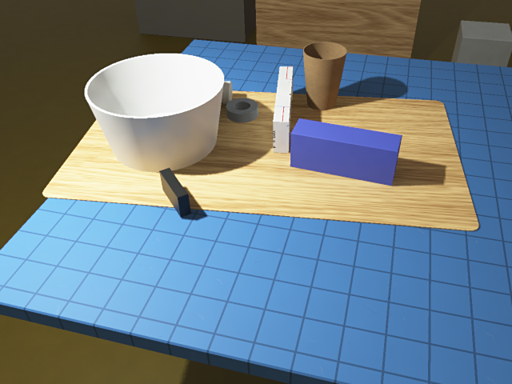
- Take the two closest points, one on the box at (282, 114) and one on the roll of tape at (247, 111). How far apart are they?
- around 3.7cm
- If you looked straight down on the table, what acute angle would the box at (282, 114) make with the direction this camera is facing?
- around 6°
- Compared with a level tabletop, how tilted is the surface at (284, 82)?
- around 0°
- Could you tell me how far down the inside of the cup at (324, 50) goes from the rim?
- around 10.4cm
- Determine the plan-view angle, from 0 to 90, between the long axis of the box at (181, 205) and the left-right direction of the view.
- around 61°
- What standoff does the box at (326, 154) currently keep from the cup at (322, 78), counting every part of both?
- around 13.7cm
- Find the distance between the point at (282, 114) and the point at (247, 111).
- around 11.4cm
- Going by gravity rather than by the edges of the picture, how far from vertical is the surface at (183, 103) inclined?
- around 10°
